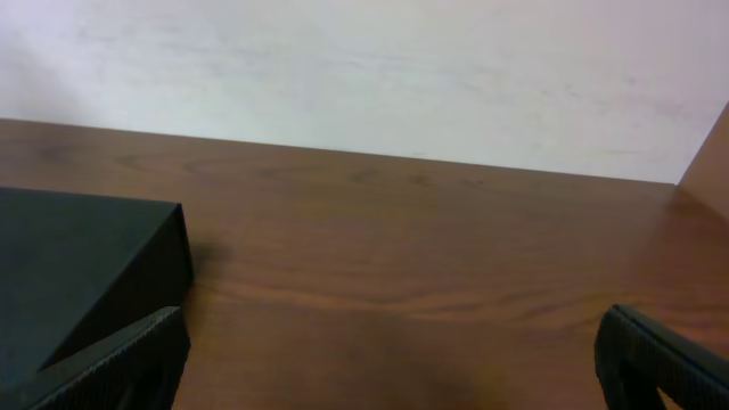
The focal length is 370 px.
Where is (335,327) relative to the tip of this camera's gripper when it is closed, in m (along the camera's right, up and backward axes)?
(-0.021, -0.068, -0.210)

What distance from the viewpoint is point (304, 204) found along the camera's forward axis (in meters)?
0.47

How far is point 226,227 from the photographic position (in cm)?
40.6

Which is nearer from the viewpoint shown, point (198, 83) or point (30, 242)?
point (30, 242)

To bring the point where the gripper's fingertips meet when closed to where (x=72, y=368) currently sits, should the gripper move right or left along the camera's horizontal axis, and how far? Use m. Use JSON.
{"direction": "left", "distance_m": 0.050}

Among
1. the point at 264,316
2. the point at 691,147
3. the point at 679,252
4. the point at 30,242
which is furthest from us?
the point at 691,147

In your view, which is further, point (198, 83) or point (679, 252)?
point (198, 83)

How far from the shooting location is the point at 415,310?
33.0 cm

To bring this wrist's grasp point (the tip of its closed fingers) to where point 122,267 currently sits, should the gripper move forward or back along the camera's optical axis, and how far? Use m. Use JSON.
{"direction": "forward", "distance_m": 0.128}

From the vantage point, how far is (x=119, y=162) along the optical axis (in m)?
0.51

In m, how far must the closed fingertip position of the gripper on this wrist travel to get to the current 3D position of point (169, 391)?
0.05

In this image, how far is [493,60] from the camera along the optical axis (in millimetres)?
549

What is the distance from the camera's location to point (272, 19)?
20.66 inches

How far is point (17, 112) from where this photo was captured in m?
0.60

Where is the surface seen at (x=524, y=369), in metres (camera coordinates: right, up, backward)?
(0.129, -0.131, -0.289)

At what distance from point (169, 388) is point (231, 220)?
1.140 feet

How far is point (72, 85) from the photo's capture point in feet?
1.90

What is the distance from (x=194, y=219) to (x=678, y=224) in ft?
2.12

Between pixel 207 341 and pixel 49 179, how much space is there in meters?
0.35

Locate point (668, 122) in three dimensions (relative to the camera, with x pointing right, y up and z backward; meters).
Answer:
(0.499, 0.131, -0.594)

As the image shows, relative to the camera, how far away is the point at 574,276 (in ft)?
1.30

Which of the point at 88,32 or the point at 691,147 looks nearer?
the point at 88,32

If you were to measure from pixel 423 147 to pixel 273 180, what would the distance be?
25.7 cm

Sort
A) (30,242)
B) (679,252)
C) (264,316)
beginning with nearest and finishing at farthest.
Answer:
(30,242) → (264,316) → (679,252)

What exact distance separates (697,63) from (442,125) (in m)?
0.39

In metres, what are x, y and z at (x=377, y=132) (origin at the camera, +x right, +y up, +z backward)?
(0.027, 0.116, -0.607)
